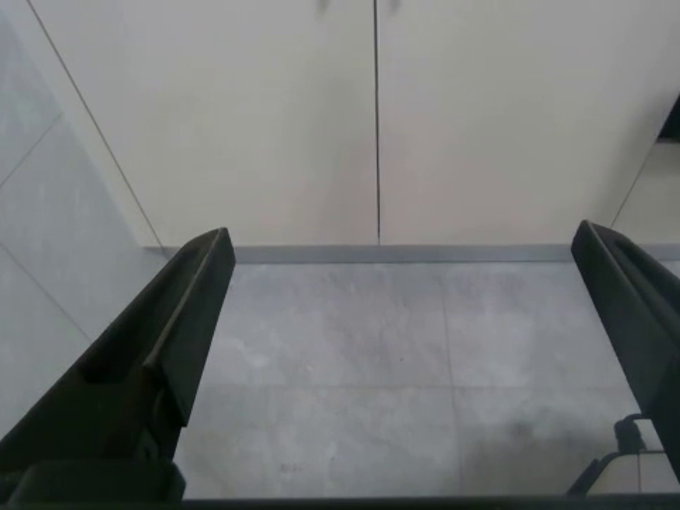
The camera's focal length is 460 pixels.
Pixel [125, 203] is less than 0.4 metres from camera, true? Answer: No.
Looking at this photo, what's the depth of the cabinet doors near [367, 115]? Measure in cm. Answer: About 66 centimetres.
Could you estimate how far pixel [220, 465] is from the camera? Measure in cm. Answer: About 76 centimetres.
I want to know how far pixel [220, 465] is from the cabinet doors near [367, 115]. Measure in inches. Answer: About 24 inches.
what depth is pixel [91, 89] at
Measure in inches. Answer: About 26 inches.
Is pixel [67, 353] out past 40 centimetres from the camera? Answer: Yes.
